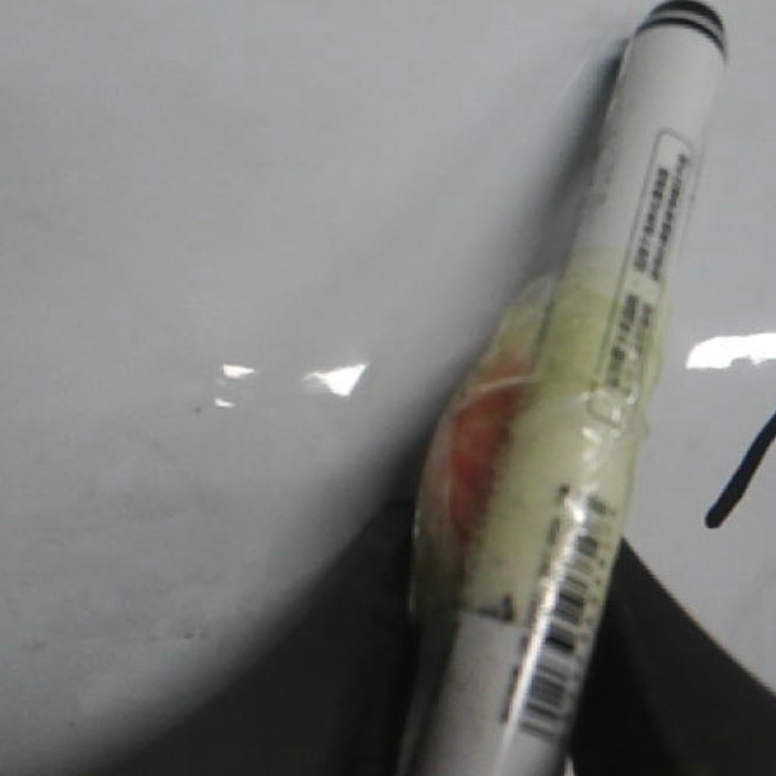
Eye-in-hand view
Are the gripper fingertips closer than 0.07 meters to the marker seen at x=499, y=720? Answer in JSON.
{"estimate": true}
